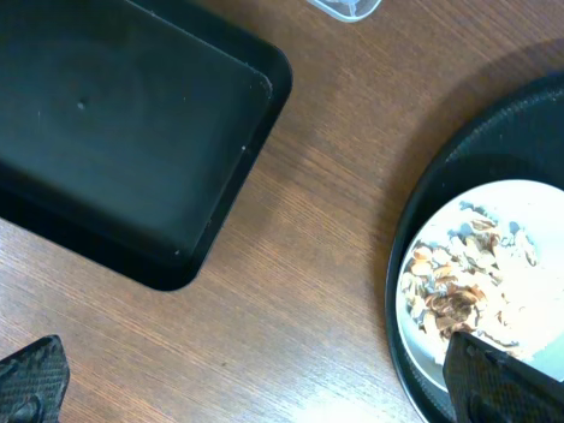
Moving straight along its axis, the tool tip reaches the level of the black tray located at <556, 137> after 252 mm.
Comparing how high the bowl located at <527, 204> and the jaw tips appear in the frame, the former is higher.
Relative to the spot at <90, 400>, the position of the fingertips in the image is higher.
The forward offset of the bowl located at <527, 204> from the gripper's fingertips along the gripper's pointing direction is 224 mm.
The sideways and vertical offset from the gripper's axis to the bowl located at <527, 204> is 223 mm to the right and 60 mm down.
